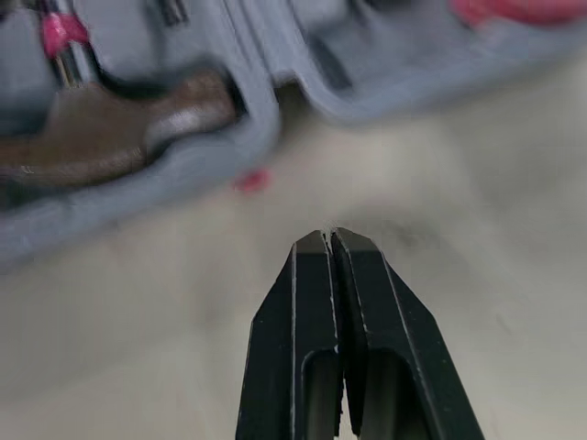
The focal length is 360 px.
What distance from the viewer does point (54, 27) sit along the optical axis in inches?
3.86

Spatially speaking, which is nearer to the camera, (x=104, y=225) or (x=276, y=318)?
(x=276, y=318)

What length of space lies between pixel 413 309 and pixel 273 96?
6.3cm

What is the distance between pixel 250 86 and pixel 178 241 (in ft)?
0.160

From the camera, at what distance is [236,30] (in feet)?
0.318

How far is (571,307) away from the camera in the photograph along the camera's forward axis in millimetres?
103

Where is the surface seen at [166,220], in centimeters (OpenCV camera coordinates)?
(-3.8, 0.0, 10.7)

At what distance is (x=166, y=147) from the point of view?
0.095m

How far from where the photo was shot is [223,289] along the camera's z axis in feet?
0.345

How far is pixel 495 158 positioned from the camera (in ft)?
0.356

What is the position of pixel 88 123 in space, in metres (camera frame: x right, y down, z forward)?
(-0.054, -0.025, 0.094)

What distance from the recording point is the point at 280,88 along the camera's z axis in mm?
98

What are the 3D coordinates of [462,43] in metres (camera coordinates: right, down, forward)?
(0.046, -0.048, 0.097)

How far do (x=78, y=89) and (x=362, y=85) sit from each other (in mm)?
77

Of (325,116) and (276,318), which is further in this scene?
(325,116)

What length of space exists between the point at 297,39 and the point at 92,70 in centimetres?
5.8

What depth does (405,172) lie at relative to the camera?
0.108 meters

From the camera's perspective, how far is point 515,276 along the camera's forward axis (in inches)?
4.12

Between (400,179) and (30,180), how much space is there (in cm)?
10.2

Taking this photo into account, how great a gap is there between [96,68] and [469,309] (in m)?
0.127
